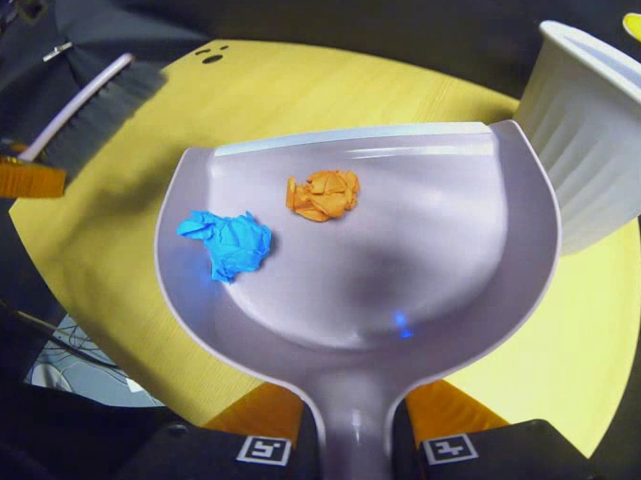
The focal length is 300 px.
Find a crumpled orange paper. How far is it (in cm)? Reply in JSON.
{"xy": [323, 194], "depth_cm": 16.8}
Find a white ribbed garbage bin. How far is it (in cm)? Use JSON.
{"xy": [602, 133], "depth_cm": 12.7}
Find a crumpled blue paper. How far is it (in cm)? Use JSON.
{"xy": [228, 242], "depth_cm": 16.1}
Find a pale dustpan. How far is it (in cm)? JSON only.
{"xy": [399, 261], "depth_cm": 15.7}
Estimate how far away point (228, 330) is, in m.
0.132
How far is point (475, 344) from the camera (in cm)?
11.2
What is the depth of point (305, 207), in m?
0.170
